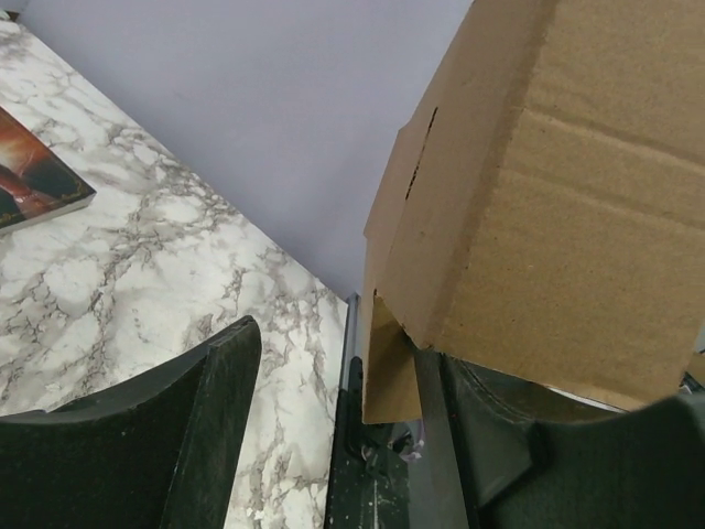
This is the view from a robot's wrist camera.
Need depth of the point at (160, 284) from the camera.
494 mm
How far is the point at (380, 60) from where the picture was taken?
707 mm
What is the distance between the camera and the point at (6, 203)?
398 mm
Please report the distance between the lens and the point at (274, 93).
736 mm
